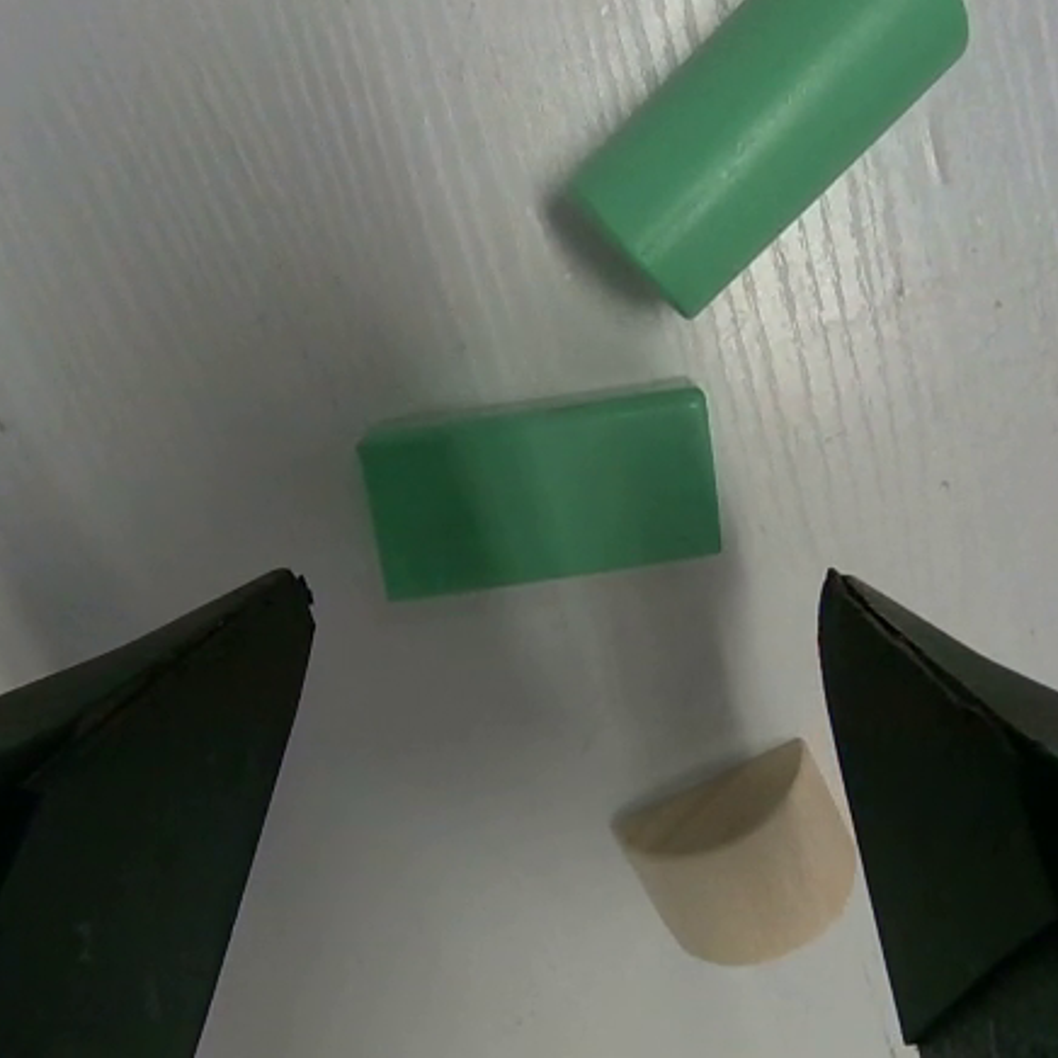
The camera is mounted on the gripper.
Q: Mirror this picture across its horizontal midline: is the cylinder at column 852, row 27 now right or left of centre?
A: Right.
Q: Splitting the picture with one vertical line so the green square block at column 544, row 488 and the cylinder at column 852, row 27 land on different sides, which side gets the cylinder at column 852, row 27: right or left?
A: Right.
